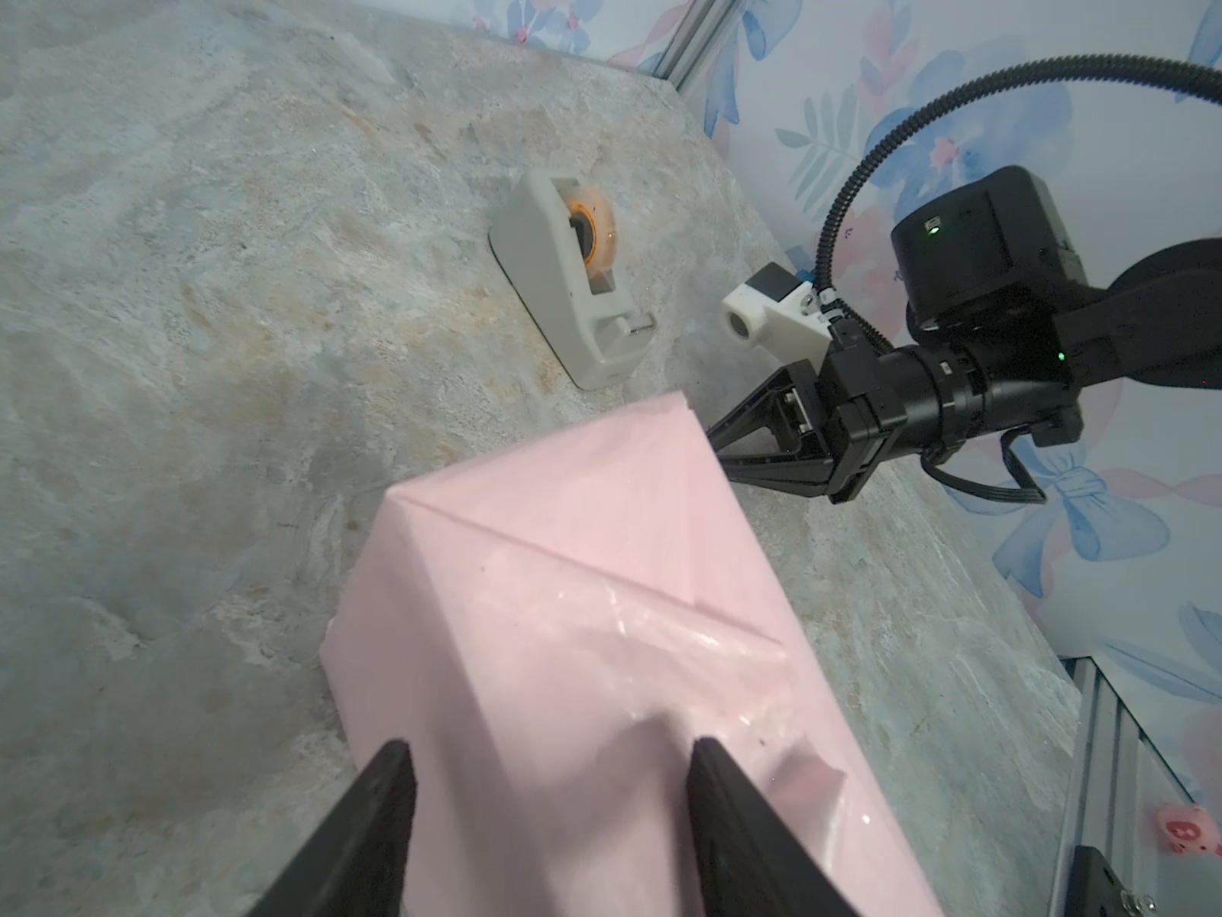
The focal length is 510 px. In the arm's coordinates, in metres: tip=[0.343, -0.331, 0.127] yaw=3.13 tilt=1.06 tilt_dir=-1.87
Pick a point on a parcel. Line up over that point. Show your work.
Parcel: at (589, 636)
Where the gripper would land: (557, 756)
Offset right in the image ≈ 0.000 m
Offset up in the image ≈ 0.018 m
Image right, in the arm's axes = (cos(yaw), sin(yaw)) = (cos(3.13), sin(3.13)) = (-1.000, 0.012)
Image up, in the arm's axes = (-sin(yaw), cos(yaw)) = (-0.012, -1.000)
Move = offset right × image right + offset up × image up = 0.000 × (-1.000, 0.012) + 0.018 × (-0.012, -1.000) = (0.000, -0.018) m
Target = tip + move = (0.343, -0.331) + (0.000, -0.018) = (0.343, -0.349) m
Length of the move = √(0.000² + (-0.018)²) = 0.018 m
Lined up before the move (within 0.02 m)? 0.018 < 0.02, so yes
